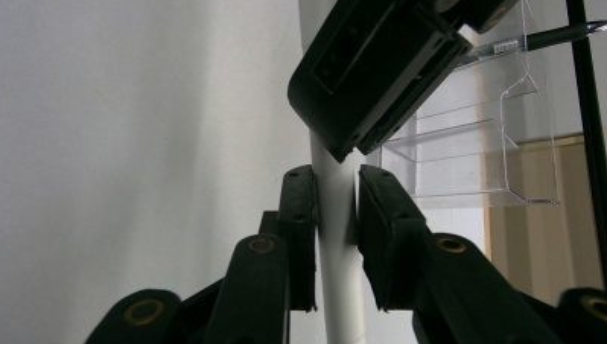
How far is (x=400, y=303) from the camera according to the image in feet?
0.256

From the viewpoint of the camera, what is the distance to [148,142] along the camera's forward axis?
13.2 cm

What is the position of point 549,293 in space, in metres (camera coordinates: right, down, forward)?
(0.892, 0.438, 1.171)

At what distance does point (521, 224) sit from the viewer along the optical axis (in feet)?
4.164

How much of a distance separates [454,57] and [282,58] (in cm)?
12.6

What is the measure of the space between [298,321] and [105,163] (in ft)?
0.402

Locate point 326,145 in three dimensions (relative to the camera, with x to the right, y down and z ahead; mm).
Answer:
(6, -7, 86)

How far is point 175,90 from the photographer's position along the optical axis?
0.142m

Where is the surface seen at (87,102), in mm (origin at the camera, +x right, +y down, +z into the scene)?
(-77, -25, 118)

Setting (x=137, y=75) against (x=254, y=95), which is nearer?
(x=137, y=75)

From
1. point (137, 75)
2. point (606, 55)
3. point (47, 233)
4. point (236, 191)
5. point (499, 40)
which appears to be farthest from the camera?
point (606, 55)

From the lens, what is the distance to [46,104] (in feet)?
0.360

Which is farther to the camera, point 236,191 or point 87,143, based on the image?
point 236,191

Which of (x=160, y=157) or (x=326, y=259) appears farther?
(x=160, y=157)

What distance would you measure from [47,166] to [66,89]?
2.8cm

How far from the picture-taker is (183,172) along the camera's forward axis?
140mm

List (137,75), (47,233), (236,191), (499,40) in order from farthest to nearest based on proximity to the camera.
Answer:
(499,40) → (236,191) → (137,75) → (47,233)

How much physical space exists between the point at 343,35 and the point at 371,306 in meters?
0.198

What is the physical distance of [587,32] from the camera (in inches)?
8.83

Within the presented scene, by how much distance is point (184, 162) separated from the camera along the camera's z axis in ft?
0.465

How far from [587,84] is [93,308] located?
123.4cm

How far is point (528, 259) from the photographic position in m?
1.232
